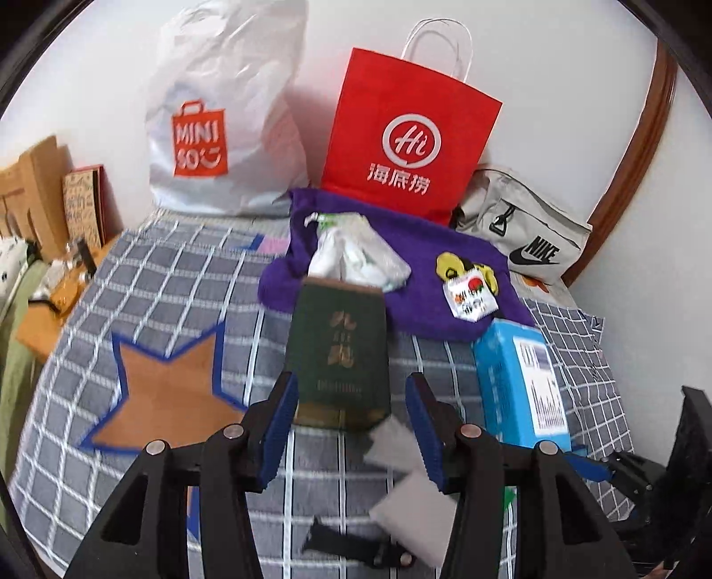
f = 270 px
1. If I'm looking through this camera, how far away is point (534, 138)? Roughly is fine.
Measured from the camera, point (534, 138) is 39 centimeters away.
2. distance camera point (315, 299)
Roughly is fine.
Measured from the camera, point (315, 299) is 23 centimeters away.
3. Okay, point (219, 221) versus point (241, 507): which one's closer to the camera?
Checking point (219, 221) against point (241, 507), the one with less depth is point (241, 507).
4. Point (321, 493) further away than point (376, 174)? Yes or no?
no
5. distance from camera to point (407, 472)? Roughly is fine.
Relative to the camera, point (407, 472) sits at a depth of 20 centimeters.
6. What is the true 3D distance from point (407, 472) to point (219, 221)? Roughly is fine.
The vector from point (407, 472) to point (219, 221) has a length of 38 centimeters.
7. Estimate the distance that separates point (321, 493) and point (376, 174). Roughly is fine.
A string stretched from point (321, 493) to point (376, 174) would measure 40 centimeters.
